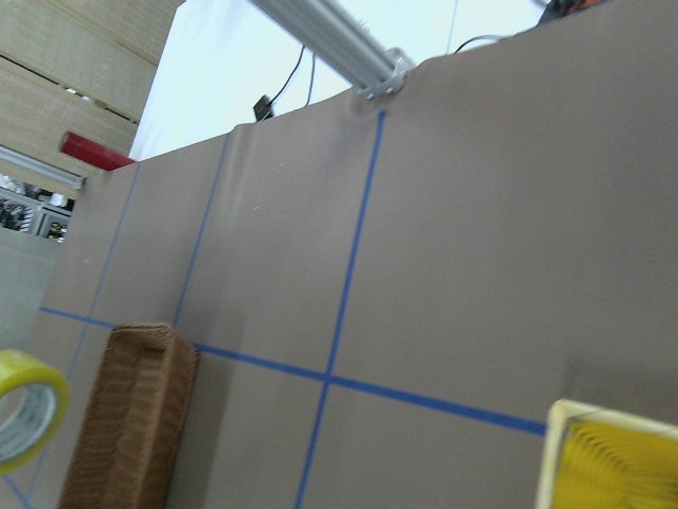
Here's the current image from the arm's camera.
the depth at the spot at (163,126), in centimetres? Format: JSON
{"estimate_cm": 144.9}
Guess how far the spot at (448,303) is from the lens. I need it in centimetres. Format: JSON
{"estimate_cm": 51.0}
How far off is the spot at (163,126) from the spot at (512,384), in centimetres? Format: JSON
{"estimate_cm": 131.0}
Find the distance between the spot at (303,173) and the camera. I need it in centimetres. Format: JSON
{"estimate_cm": 74.7}
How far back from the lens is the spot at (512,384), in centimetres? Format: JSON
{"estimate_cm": 44.1}
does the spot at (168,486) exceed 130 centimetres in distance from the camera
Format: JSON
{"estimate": false}
